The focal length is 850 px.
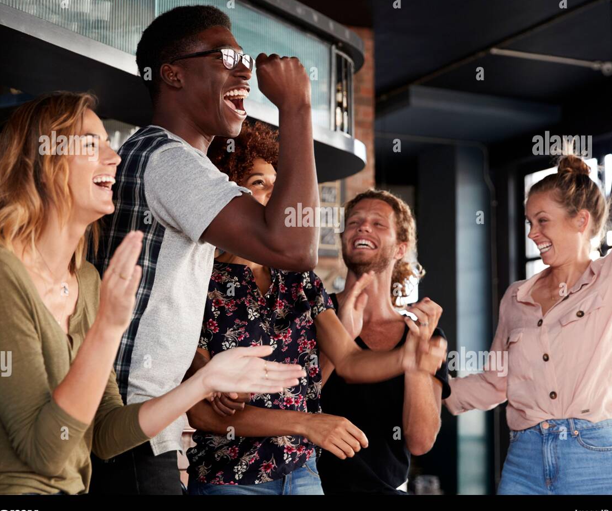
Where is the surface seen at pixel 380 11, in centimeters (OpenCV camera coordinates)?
(45, -147, 510)

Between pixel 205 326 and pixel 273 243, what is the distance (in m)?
0.45

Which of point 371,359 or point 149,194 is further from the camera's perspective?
point 371,359

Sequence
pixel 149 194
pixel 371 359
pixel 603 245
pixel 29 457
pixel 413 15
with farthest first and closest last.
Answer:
pixel 603 245, pixel 413 15, pixel 371 359, pixel 149 194, pixel 29 457

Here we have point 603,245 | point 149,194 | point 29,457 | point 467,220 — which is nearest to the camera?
point 29,457

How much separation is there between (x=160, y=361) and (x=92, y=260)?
0.68ft

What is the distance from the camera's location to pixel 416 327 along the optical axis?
1947 mm

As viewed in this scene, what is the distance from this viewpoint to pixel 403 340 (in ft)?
6.97

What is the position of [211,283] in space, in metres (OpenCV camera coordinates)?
(-0.20, 0.06, 1.78)

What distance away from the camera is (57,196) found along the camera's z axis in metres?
1.29

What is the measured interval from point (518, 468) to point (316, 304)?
0.61m

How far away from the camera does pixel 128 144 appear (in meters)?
1.47

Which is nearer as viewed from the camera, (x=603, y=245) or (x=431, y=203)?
(x=603, y=245)

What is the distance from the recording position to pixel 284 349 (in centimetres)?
175

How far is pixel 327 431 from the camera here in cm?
161

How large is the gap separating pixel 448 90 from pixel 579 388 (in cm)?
496

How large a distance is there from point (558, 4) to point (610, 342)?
11.8 ft

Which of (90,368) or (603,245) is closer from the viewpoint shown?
(90,368)

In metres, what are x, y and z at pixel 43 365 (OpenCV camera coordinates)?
(-0.37, 0.15, 1.20)

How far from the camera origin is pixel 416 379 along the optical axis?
1.97 m

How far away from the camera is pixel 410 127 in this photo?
7134 millimetres

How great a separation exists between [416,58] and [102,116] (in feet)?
9.71

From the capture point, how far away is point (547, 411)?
1958mm
